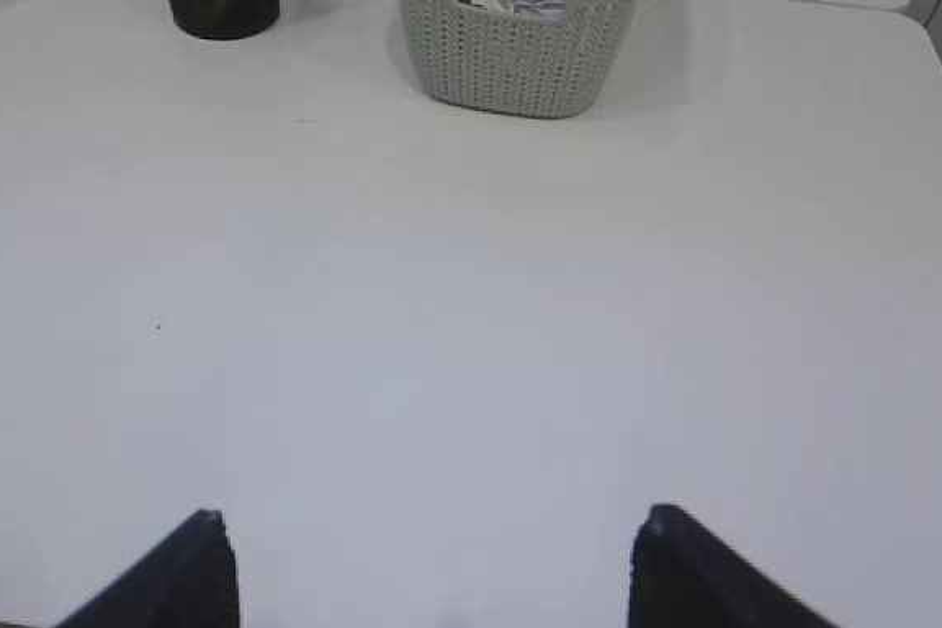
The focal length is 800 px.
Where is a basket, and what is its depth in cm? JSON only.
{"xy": [520, 66], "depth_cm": 49.9}
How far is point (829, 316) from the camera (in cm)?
43.3
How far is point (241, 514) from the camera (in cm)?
35.1
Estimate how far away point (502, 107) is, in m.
0.532
